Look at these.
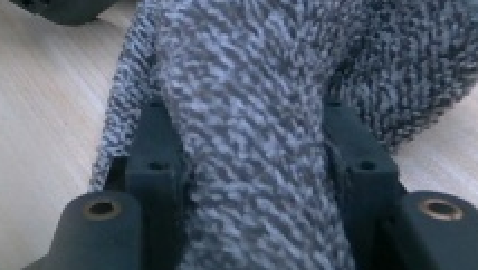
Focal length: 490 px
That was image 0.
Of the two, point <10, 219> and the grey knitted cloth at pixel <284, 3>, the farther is point <10, 219>.
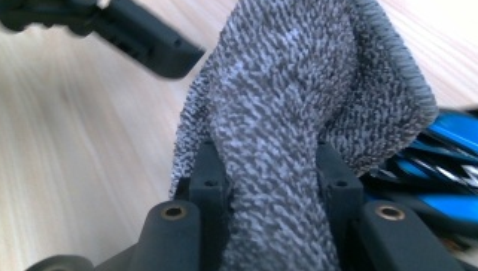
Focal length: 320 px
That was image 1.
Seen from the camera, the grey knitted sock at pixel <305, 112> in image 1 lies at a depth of 0.086 metres.
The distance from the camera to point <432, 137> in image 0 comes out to 0.123 metres.
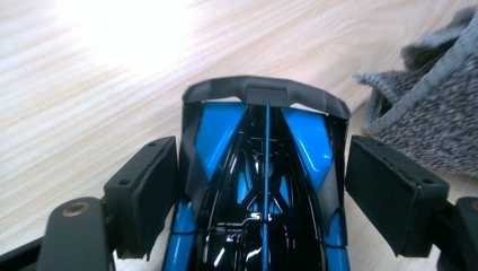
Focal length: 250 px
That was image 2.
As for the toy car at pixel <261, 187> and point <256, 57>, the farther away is point <256, 57>.
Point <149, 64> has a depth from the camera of 0.148 metres.
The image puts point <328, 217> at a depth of 0.076 metres.
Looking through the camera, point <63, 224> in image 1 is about 0.180 metres away.
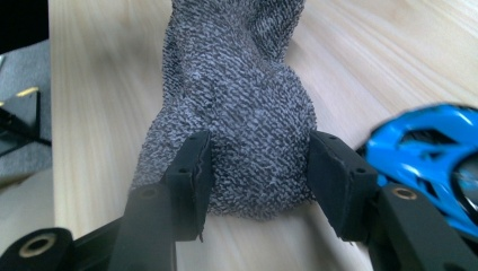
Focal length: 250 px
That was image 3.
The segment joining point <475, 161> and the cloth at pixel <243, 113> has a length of 0.089 metres.
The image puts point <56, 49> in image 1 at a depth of 0.266 metres.
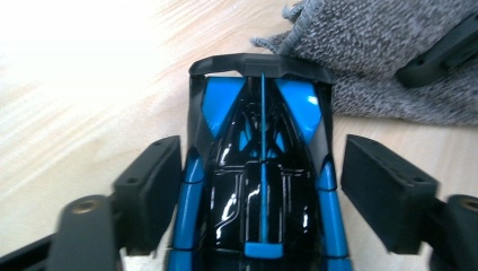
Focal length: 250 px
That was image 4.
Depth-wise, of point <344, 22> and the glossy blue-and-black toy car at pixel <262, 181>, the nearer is the glossy blue-and-black toy car at pixel <262, 181>.
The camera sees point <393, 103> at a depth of 0.134 metres.
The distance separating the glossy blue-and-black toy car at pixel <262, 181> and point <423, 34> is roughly 0.104 metres.
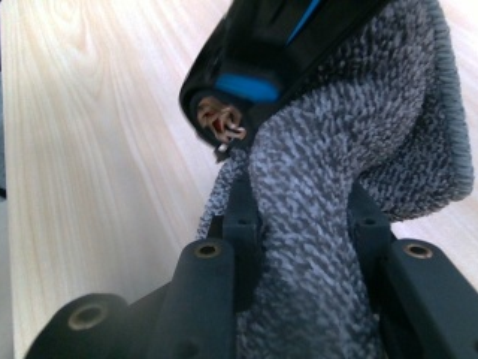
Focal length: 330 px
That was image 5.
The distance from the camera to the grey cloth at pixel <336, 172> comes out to 0.079 metres.
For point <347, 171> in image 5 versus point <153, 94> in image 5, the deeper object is point <153, 94> in image 5.
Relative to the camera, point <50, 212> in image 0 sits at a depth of 0.117 metres.
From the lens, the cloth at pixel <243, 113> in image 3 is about 0.094 metres away.
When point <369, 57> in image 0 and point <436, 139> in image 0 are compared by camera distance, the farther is point <436, 139> in image 0.
